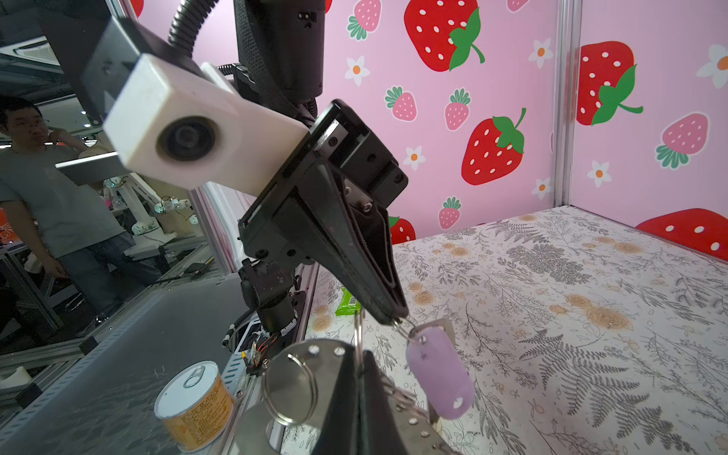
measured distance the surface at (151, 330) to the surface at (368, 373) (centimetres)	75
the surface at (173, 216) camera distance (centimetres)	117
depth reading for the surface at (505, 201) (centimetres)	77
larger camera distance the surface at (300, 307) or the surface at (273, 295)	surface at (300, 307)
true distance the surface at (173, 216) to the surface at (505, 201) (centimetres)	136
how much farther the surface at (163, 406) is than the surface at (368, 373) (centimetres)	24
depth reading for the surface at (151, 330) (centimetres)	60
